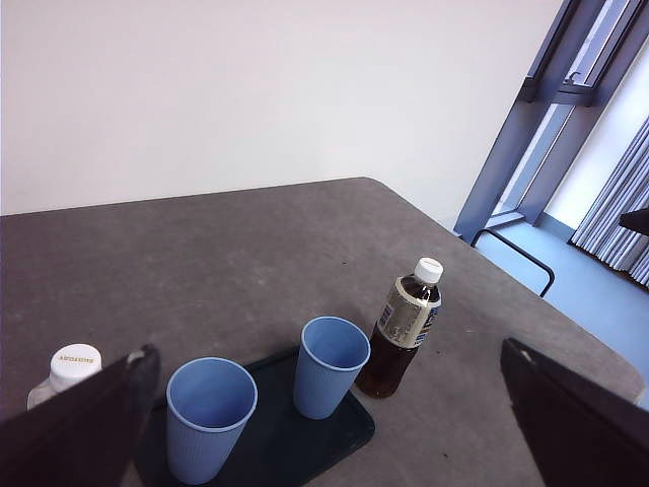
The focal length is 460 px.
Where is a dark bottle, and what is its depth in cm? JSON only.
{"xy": [405, 327], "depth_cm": 57.1}
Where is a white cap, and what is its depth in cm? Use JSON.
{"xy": [76, 363], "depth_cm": 30.5}
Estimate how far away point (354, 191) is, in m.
1.18
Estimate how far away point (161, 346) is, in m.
0.60
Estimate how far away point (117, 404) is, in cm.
10.1
